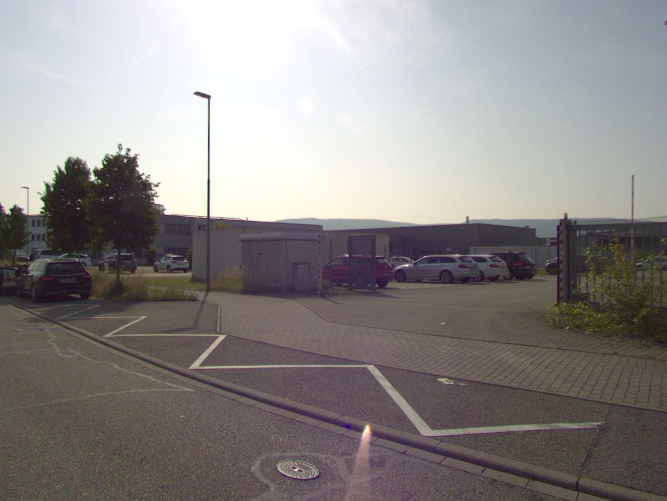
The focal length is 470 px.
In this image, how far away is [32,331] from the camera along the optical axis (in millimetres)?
9971

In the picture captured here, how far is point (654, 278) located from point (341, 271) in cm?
1146

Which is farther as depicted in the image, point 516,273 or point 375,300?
point 516,273

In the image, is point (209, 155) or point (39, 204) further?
point (39, 204)

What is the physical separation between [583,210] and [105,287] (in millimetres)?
15243

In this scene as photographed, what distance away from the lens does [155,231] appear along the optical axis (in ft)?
58.5

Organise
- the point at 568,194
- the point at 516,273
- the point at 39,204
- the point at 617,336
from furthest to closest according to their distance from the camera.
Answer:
the point at 516,273 > the point at 39,204 > the point at 568,194 > the point at 617,336

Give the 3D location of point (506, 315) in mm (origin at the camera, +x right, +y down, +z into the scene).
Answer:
(4068, 1475, 11451)

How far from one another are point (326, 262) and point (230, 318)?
571 cm

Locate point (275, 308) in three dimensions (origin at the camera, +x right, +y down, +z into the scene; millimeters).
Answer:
(-1729, 1651, 13750)

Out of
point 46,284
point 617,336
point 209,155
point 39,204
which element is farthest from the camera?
point 39,204

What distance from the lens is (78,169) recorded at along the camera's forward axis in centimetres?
2286

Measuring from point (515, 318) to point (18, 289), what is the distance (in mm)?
17937

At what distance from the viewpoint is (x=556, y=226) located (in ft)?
36.3

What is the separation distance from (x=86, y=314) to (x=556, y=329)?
11752mm

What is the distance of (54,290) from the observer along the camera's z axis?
49.6ft

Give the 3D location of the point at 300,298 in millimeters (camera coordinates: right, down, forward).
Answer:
(-1183, 1627, 16581)

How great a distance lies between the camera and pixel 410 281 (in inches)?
1037

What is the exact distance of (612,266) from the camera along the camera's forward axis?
30.9 ft

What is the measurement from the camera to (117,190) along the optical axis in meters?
16.8

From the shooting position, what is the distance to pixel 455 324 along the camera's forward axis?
10.1 meters

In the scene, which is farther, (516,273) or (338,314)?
(516,273)

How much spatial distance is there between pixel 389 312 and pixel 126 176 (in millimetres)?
10782
